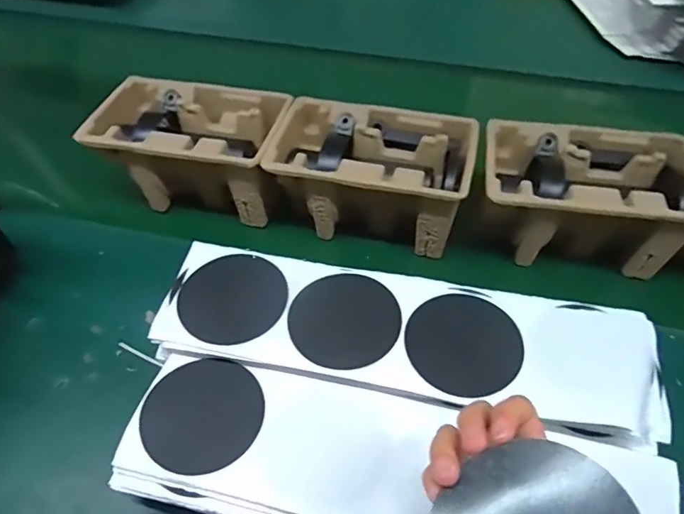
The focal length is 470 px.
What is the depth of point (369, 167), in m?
0.52
